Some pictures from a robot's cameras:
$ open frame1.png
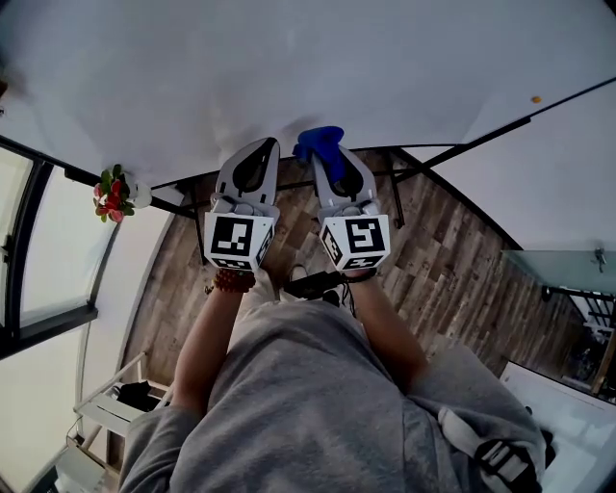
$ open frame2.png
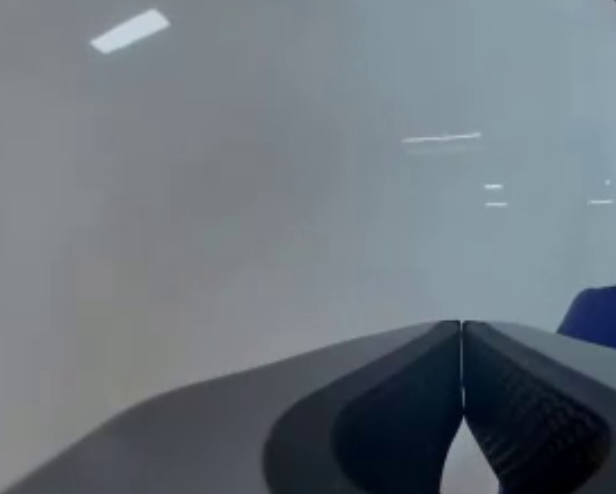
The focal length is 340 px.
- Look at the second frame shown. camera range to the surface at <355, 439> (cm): 7.4
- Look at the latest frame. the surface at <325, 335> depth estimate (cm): 18.0
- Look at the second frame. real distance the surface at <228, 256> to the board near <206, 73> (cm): 8.5
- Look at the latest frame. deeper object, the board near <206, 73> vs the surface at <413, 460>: board near <206, 73>
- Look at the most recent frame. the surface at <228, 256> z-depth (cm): 16.8
